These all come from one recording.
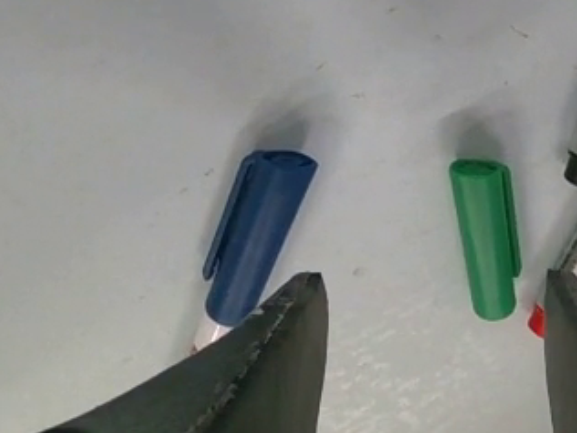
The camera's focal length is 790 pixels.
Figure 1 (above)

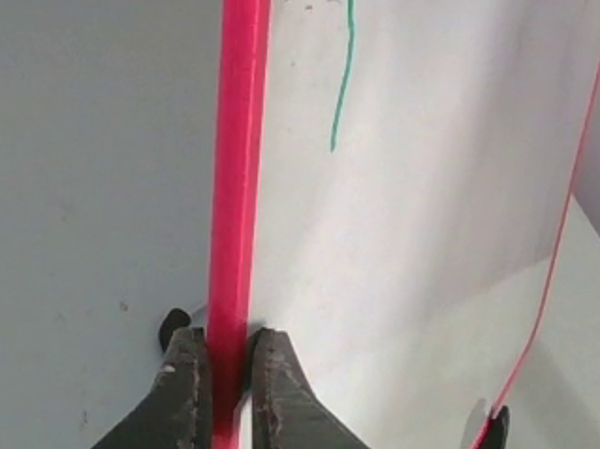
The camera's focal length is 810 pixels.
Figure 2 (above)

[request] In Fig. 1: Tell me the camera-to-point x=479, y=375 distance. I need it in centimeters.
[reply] It's 20.6 cm away.
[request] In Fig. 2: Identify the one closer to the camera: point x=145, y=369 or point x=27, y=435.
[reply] Point x=27, y=435, it seems.
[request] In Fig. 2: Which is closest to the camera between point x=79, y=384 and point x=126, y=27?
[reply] point x=79, y=384
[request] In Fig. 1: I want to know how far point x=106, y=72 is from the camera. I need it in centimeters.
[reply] Approximately 16.1 cm.
